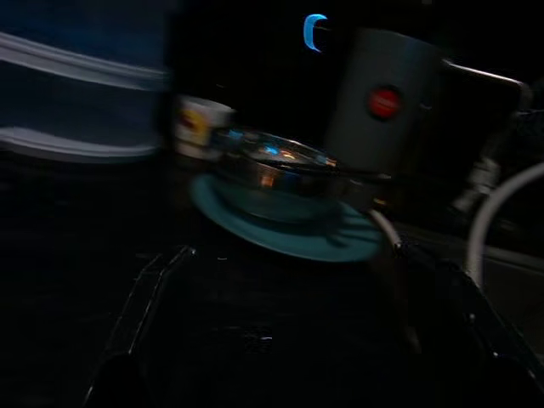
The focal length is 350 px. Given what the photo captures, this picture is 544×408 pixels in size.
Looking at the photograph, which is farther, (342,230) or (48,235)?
(342,230)

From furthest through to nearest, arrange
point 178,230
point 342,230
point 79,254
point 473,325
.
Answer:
point 342,230
point 178,230
point 79,254
point 473,325

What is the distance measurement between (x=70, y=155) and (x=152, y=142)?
12.0 cm

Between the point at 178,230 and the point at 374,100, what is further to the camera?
the point at 374,100

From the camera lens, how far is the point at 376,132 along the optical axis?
0.48 meters

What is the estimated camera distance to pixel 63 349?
18.1 centimetres

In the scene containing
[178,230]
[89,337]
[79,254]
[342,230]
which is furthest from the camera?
[342,230]

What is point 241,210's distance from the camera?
36.6 cm

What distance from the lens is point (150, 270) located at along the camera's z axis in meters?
0.09

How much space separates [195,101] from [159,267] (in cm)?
50.5

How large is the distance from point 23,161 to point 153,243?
194mm

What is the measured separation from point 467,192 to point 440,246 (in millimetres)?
116

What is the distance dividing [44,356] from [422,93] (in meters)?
0.49

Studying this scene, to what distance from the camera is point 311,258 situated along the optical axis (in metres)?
0.31

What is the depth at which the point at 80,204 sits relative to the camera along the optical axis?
0.32m

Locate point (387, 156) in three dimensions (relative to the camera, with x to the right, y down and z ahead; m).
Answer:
(0.161, -0.062, 0.500)

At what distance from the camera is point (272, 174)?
32.7cm

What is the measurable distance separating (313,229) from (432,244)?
271 mm

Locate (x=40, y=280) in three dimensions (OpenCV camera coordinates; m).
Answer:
(-0.152, 0.052, 0.220)

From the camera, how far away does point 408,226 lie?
1.895 ft

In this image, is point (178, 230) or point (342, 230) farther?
point (342, 230)

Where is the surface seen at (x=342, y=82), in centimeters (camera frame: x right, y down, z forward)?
(9.8, -17.3, 50.6)

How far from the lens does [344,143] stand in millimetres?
501
